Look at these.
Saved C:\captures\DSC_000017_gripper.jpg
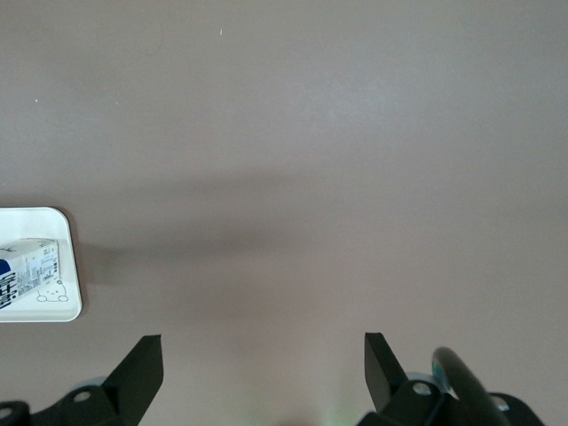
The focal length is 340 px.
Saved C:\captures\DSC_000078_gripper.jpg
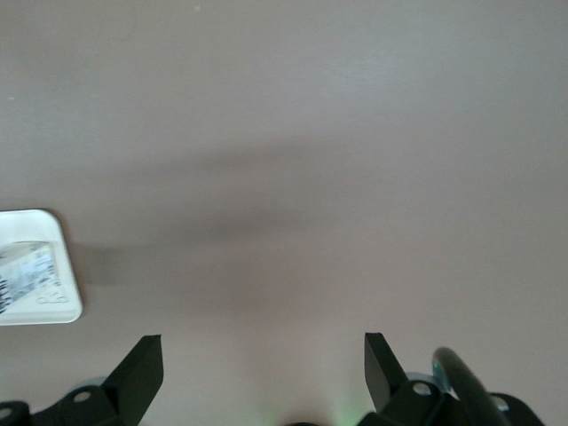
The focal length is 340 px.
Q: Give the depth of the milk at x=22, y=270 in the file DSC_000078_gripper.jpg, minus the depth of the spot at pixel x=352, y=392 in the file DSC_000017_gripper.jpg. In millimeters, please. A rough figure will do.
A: -139
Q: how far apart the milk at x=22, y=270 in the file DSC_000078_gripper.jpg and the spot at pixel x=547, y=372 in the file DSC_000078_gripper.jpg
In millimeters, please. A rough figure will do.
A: 907
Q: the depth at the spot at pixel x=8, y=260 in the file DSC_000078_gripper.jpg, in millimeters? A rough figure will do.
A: 512
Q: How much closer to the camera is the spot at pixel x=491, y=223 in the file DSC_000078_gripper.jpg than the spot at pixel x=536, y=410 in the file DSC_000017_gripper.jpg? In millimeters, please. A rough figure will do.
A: 128
